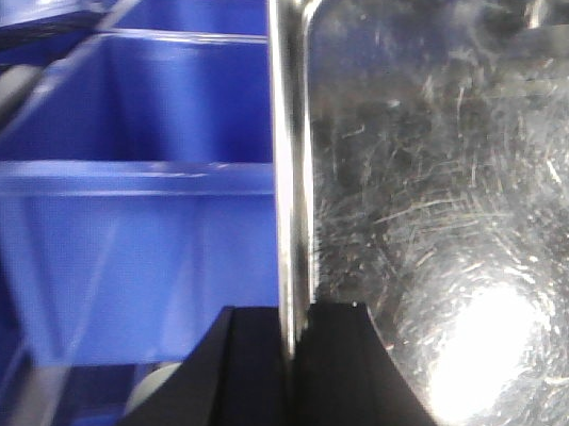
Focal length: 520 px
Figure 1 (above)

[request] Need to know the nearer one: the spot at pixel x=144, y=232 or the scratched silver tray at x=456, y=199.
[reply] The scratched silver tray at x=456, y=199
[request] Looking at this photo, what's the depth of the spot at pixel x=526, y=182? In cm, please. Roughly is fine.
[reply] Approximately 19 centimetres
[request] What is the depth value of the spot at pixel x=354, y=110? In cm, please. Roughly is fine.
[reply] Approximately 17 centimetres
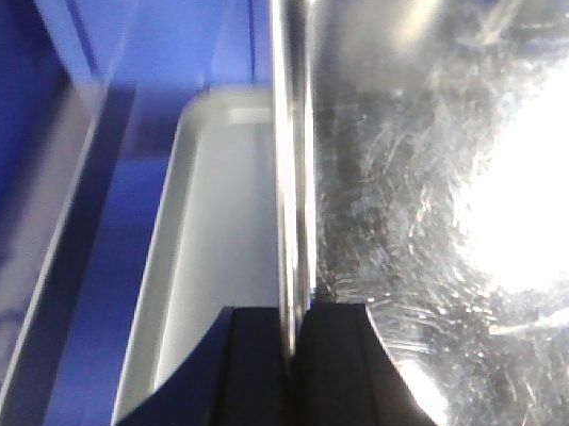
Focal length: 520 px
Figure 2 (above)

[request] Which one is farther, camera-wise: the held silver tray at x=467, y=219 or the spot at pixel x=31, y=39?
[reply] The spot at pixel x=31, y=39
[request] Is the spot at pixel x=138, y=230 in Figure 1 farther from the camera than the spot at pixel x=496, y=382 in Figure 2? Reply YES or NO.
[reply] YES
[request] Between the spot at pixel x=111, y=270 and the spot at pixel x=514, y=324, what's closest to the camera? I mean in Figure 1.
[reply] The spot at pixel x=514, y=324
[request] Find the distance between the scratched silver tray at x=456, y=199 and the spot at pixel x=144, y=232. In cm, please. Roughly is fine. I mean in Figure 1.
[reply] Approximately 23 centimetres
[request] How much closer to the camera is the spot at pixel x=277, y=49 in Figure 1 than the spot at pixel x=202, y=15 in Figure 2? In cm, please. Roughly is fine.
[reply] 18 centimetres
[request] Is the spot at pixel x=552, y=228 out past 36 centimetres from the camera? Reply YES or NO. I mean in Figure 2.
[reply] NO
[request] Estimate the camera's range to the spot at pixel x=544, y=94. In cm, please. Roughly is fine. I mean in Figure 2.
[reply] Approximately 19 centimetres
